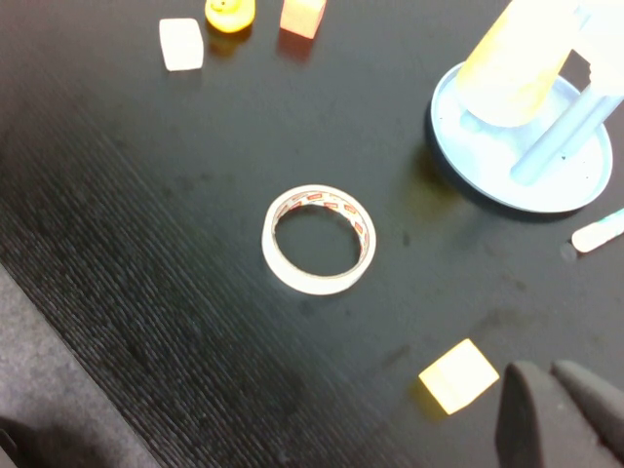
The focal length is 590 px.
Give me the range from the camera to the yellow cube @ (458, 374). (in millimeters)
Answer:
425 millimeters.
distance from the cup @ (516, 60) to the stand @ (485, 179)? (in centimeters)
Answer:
12 centimeters.
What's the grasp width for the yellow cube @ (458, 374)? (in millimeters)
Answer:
48 millimeters.
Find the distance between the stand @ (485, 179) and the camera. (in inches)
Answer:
22 inches.
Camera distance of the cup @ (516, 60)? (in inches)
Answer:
19 inches.
